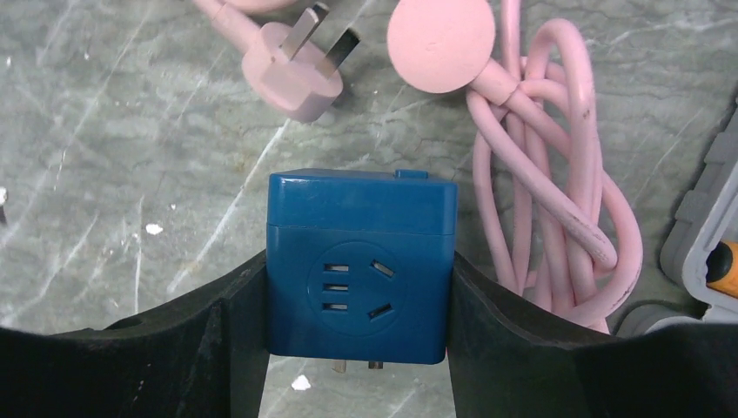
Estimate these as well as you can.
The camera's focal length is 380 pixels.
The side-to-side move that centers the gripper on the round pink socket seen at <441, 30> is 28 mm right.
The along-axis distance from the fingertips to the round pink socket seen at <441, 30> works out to 46 mm.
